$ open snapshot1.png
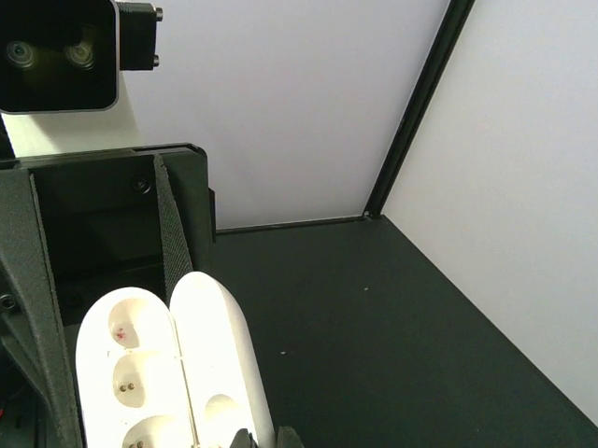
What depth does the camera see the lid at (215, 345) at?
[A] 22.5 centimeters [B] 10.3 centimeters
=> [B] 10.3 centimeters
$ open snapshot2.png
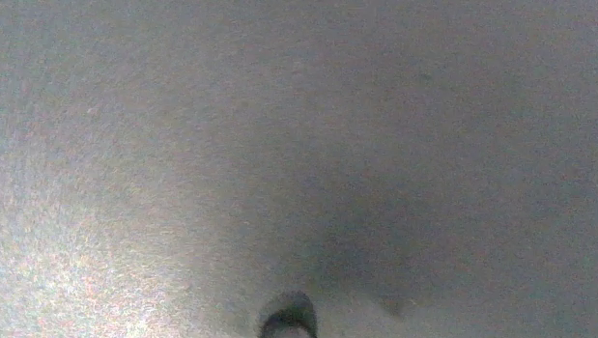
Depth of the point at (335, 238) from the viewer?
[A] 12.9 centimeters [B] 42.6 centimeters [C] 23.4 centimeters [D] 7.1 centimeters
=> [A] 12.9 centimeters
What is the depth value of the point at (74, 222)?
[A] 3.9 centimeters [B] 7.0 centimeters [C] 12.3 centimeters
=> [C] 12.3 centimeters
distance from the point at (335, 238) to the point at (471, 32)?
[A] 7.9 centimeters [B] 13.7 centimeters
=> [A] 7.9 centimeters
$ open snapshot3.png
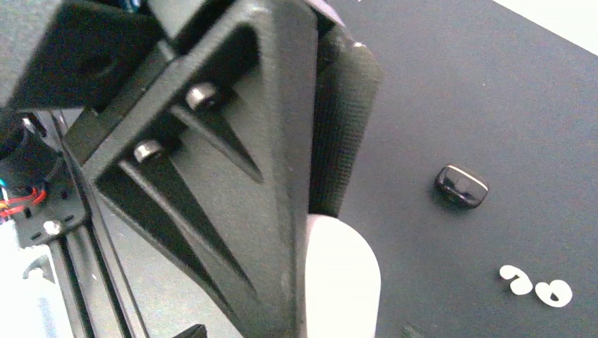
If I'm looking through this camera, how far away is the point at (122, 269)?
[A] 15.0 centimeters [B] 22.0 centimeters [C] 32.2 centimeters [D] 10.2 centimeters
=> [C] 32.2 centimeters
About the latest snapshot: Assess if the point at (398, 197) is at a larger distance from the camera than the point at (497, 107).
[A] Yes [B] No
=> [B] No
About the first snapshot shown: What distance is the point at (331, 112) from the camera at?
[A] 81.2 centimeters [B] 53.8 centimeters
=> [A] 81.2 centimeters
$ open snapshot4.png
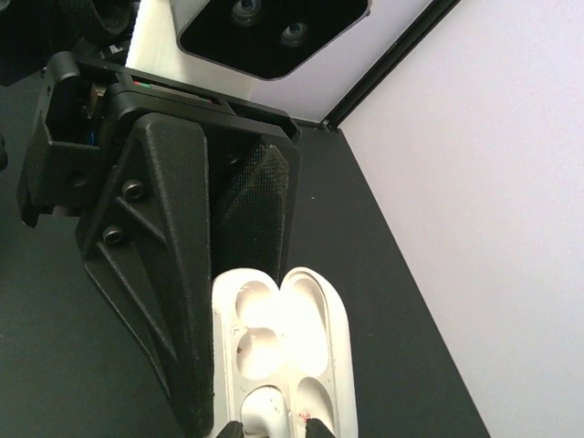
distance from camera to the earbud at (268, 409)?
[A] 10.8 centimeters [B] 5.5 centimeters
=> [A] 10.8 centimeters
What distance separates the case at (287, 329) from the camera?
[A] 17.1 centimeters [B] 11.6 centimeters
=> [B] 11.6 centimeters
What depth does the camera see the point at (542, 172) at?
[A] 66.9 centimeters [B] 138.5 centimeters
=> [A] 66.9 centimeters
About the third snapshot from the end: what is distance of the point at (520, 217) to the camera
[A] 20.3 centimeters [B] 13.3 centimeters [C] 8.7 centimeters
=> [B] 13.3 centimeters
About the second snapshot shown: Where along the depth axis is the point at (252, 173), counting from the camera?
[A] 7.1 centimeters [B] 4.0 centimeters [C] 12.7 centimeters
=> [C] 12.7 centimeters
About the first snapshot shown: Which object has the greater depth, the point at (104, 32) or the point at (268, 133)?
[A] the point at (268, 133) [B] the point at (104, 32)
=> [A] the point at (268, 133)
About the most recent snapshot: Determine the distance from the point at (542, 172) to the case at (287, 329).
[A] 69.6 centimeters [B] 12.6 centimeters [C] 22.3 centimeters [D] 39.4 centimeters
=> [A] 69.6 centimeters
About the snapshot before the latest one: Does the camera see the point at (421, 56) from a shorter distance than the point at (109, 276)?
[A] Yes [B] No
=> [B] No
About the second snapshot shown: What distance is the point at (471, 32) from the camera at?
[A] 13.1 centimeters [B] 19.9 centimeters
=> [A] 13.1 centimeters
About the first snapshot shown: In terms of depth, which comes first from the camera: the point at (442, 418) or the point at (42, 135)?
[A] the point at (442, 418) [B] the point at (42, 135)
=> [B] the point at (42, 135)
